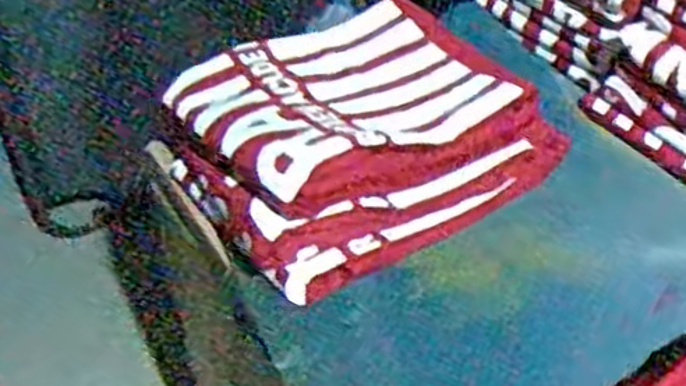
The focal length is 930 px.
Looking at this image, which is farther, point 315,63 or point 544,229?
point 315,63

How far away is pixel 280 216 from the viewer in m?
0.64

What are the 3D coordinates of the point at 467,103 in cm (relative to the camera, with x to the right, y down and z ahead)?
(9.6, -6.9, 71.0)

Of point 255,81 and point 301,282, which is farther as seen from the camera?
point 255,81

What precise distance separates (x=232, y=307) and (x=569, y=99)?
365 mm

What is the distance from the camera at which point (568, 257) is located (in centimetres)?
70.2

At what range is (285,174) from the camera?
25.00 inches

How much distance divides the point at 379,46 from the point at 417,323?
9.74 inches

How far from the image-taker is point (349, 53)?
797mm

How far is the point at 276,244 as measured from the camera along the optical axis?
2.168 ft

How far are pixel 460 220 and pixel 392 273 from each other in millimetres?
69

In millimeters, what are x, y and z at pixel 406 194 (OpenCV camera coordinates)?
(48, 1, 694)

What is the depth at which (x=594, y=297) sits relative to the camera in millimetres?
695

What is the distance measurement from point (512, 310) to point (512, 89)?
0.17 meters

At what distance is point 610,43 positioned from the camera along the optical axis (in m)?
0.81

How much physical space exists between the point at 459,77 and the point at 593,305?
8.42 inches

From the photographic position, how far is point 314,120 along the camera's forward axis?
0.70 m

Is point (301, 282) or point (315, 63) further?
point (315, 63)

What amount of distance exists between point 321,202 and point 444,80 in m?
0.17

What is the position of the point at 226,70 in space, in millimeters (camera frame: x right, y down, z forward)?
(-92, -98, 766)

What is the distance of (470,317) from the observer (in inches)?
27.75
